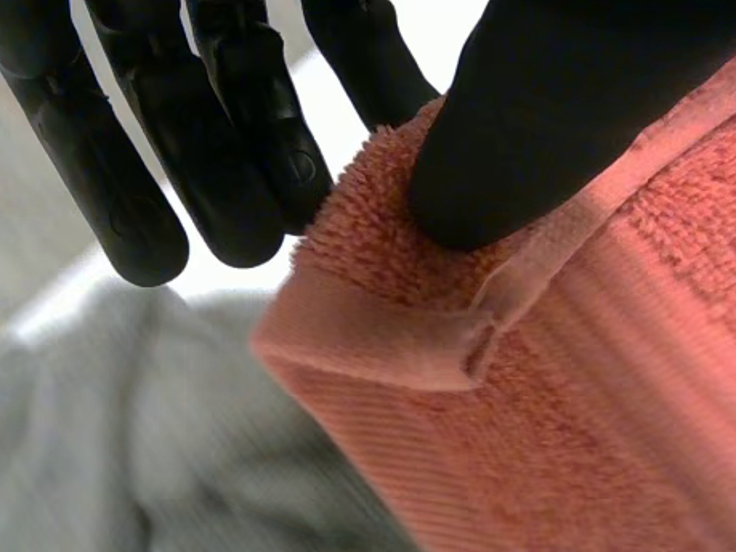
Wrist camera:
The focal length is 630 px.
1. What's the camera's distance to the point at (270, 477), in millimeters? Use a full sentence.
The point at (270, 477) lies at roughly 230 mm from the camera.
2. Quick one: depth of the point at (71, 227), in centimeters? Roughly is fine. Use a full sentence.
The distance between the lens and the point at (71, 227) is 60 cm.
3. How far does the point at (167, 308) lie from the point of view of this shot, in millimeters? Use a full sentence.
From the viewpoint of this photo, the point at (167, 308) is 337 mm away.
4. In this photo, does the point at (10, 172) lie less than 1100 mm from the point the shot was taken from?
Yes.
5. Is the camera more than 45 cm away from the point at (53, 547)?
No.
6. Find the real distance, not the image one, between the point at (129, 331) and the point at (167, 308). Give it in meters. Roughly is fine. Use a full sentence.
The actual distance between the point at (129, 331) and the point at (167, 308) is close to 0.03 m.
